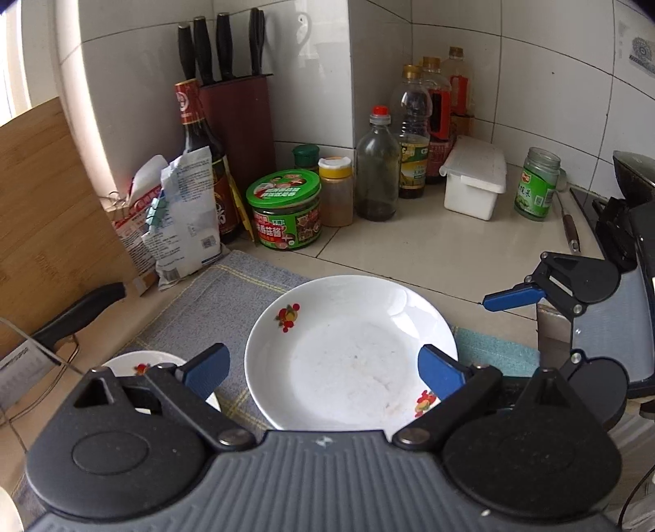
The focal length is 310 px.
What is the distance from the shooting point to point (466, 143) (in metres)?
0.55

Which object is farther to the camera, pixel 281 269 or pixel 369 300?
pixel 281 269

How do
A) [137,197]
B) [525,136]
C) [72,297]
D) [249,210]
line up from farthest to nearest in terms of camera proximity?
[525,136]
[249,210]
[137,197]
[72,297]

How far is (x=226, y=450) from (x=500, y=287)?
1.253ft

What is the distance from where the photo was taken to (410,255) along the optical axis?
1.309 ft

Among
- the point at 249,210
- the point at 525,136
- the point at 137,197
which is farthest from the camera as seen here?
the point at 525,136

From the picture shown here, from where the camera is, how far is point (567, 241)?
0.41m

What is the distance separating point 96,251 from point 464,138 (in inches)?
27.72

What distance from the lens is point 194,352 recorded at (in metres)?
0.29

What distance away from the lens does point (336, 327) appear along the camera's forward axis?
0.30m

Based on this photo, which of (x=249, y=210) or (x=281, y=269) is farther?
(x=249, y=210)

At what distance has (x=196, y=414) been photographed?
66 mm

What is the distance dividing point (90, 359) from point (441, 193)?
2.047 feet

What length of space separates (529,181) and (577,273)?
35.9cm

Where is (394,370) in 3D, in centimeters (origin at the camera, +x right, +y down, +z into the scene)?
(6.3, 8.7, 26.1)

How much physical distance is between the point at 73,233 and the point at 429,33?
2.689ft

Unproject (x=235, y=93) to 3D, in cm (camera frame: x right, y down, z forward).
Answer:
(-12.4, -25.3, 36.1)

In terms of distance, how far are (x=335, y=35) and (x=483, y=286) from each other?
390 mm

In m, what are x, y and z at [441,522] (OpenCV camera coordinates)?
(0.020, 0.041, 0.035)

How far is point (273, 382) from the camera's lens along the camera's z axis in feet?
0.82

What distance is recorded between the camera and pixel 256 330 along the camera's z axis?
0.875 feet

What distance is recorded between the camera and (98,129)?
0.29 m

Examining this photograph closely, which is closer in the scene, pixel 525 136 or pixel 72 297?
pixel 72 297
